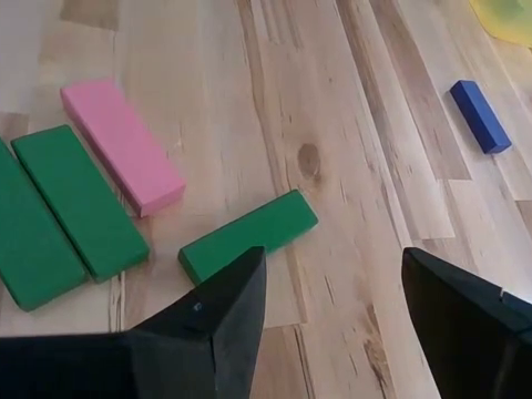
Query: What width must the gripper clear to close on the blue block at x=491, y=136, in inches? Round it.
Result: around 1 in
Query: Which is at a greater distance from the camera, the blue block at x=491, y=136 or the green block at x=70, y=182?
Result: the blue block
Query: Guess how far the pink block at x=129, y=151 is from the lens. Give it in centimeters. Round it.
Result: around 18 cm
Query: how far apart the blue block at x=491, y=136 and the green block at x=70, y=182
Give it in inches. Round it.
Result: around 13 in
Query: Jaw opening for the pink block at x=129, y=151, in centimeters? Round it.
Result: around 3 cm
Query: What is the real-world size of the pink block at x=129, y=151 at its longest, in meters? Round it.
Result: around 0.08 m
